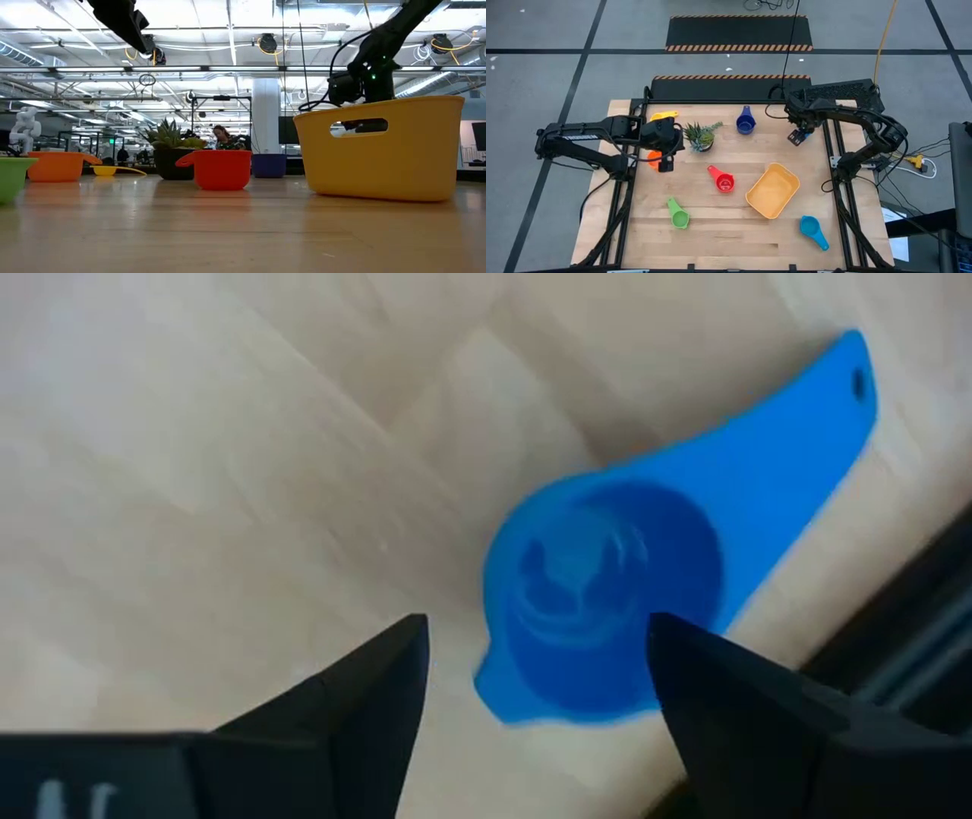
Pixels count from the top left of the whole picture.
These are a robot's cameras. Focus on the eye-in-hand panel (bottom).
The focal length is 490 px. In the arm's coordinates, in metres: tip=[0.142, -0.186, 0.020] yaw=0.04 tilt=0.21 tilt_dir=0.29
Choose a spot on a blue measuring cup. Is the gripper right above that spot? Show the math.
Blue measuring cup: pixel (609, 590)
Going straight down, the gripper lands at: (511, 592)
Offset right in the image ≈ 0.028 m
Offset up in the image ≈ -0.002 m
Image right, in the arm's axes = (cos(yaw), sin(yaw)) = (cos(0.04), sin(0.04)) = (0.999, 0.040)
Image up, in the arm's axes = (-sin(yaw), cos(yaw)) = (-0.040, 0.999)
Move = offset right × image right + offset up × image up = 0.028 × (0.999, 0.040) + (-0.002) × (-0.040, 0.999) = (0.028, -0.001) m
New position = tip + move = (0.142, -0.186) + (0.028, -0.001) = (0.170, -0.187) m
Length of the move = √(0.028² + (-0.001)²) = 0.028 m
Lined up (within 0.02 m)? 0.028 ≥ 0.02, so no
